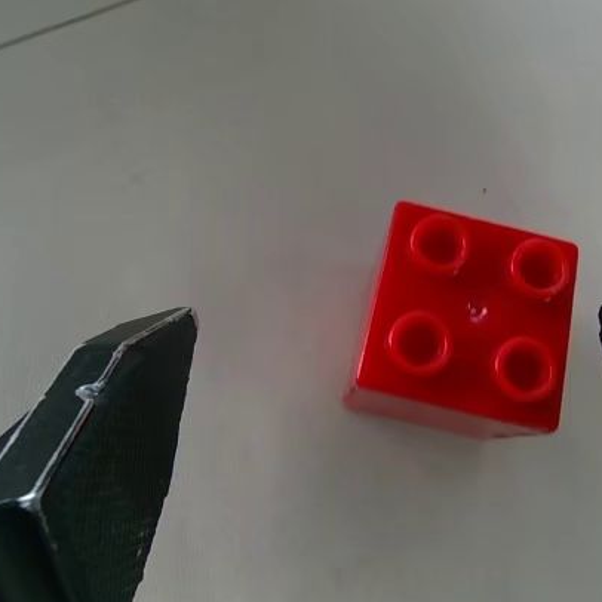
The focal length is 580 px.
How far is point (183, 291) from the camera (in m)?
0.118
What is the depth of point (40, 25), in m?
0.141
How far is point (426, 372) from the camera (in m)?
0.089
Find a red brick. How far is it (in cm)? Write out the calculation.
Location: (466, 321)
Edges: (373, 303), (567, 350)
Apparent size = √((567 - 373)² + (350 - 303)²) = 200 px
Physical size ≈ 3.2 cm
Distance from the camera = focal length · physical size / apparent size = 580 · 3.2 / 200 = 9.3 cm
